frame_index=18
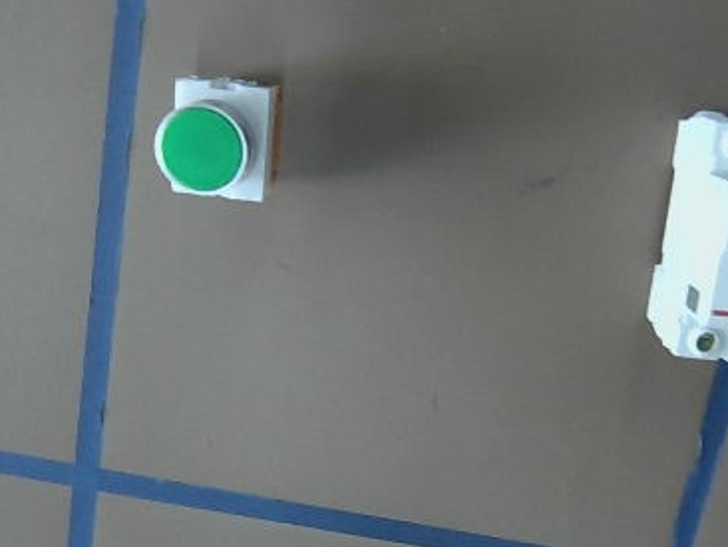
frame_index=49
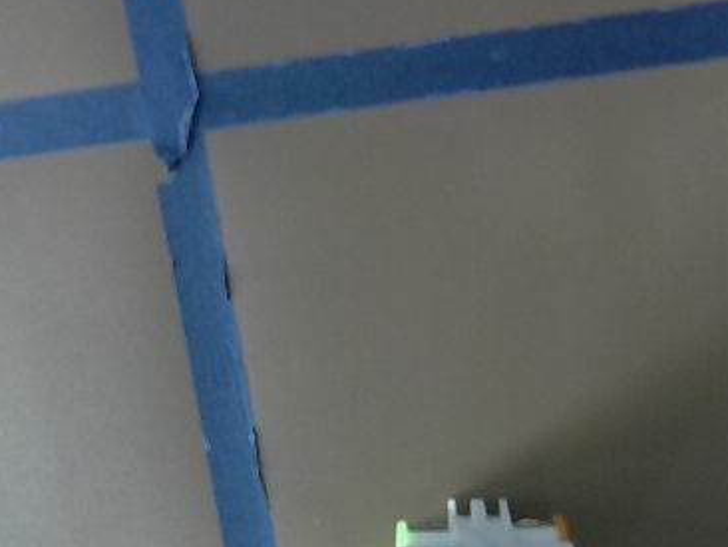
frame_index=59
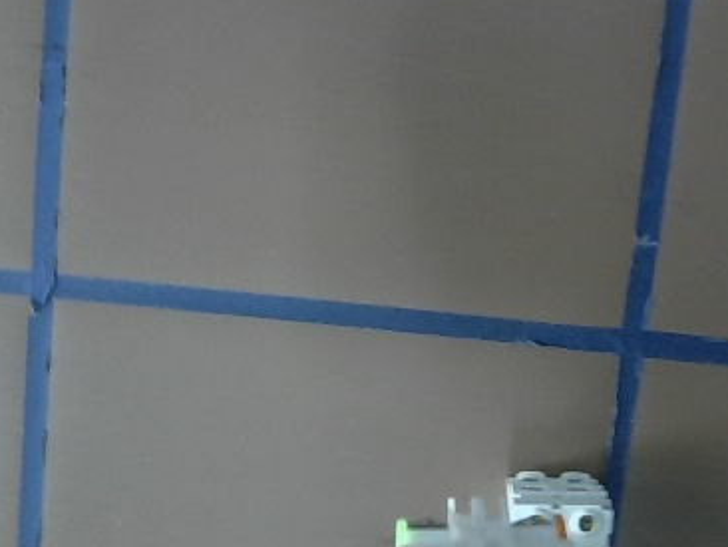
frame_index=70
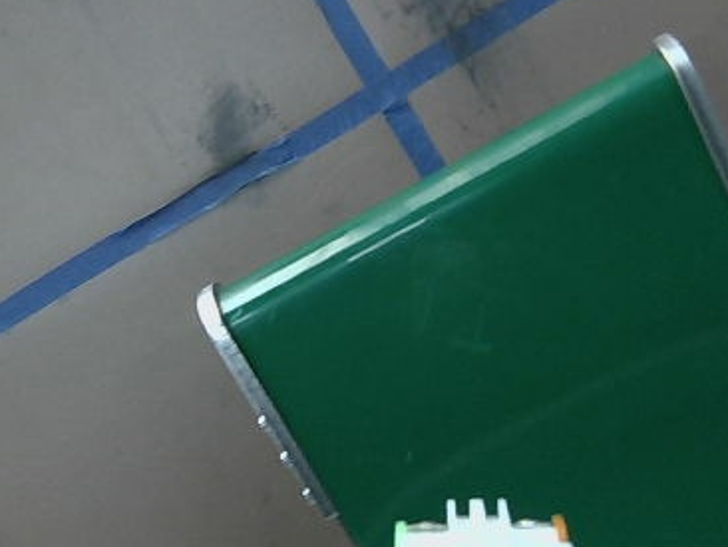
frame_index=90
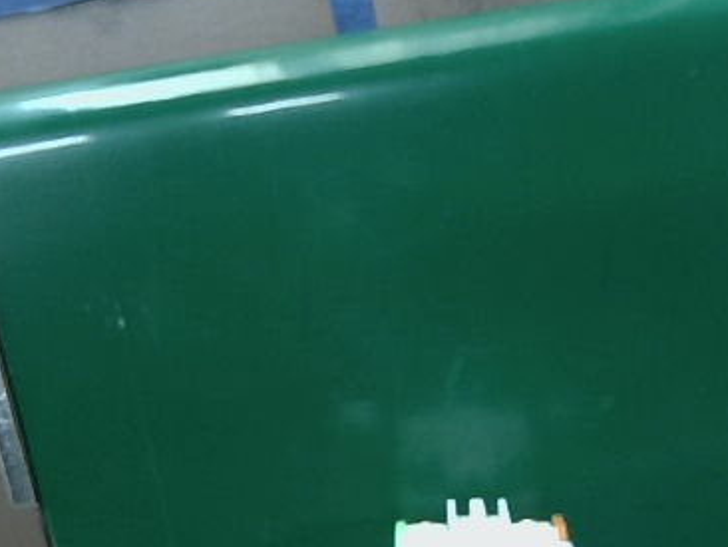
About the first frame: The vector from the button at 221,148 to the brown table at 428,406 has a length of 0.135 meters.
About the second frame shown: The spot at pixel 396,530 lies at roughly 0.172 meters from the camera.
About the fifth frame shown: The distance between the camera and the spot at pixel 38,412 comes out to 0.181 meters.
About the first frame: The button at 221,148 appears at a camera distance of 0.276 meters.
